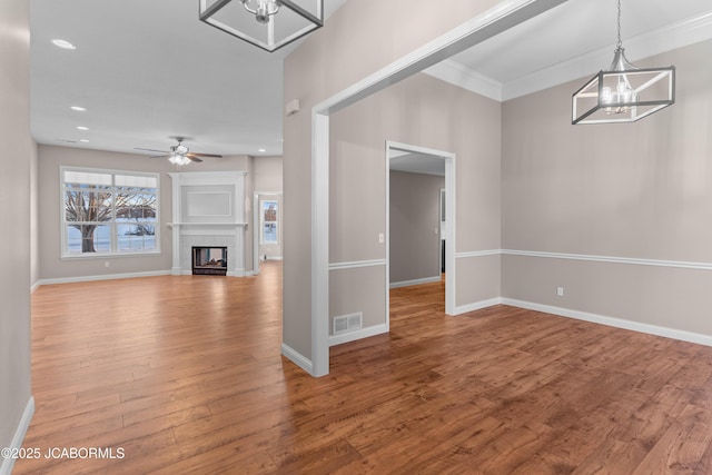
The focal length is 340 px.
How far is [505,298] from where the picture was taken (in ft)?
17.6

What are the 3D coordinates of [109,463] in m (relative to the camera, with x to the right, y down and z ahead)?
(-1.36, 1.24, 1.87)

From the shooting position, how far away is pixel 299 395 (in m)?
2.61

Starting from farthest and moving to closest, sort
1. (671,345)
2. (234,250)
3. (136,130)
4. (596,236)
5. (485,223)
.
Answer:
1. (234,250)
2. (136,130)
3. (485,223)
4. (596,236)
5. (671,345)

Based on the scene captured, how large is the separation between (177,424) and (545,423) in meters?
2.42

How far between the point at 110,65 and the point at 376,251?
3605 millimetres

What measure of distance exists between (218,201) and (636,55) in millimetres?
8680

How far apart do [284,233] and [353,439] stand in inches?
78.2

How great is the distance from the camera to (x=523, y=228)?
5.11 m

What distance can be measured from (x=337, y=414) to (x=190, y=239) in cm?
800

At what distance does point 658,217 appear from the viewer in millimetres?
3875

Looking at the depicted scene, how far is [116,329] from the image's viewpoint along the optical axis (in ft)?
14.0

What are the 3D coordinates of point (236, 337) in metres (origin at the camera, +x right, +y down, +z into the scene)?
(-1.40, 1.17, 3.97)

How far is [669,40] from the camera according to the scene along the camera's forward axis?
3.77m

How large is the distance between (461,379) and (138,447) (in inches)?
91.2

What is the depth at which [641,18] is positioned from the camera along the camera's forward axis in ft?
11.7

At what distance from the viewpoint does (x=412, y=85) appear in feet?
14.1

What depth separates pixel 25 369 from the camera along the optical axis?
7.24ft

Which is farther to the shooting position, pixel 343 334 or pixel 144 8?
pixel 343 334

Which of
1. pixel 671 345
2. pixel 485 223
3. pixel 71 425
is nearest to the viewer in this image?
pixel 71 425

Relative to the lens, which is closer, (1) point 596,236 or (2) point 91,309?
(1) point 596,236

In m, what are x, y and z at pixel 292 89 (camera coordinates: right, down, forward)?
(-0.62, -1.43, 3.29)
